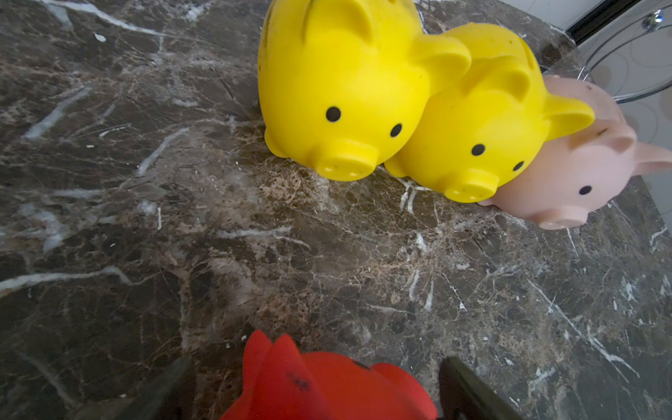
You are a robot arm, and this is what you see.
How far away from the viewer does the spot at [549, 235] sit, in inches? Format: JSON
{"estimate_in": 12.8}
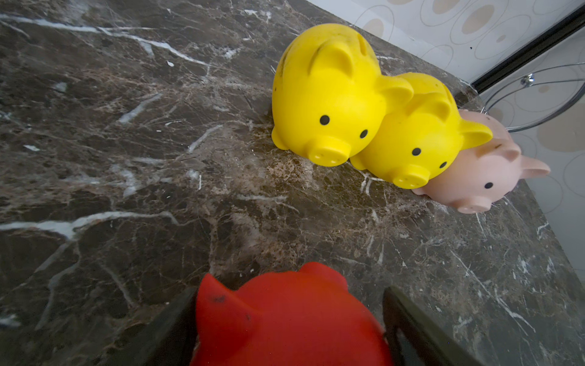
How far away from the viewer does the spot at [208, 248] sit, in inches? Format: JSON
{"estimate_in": 6.2}
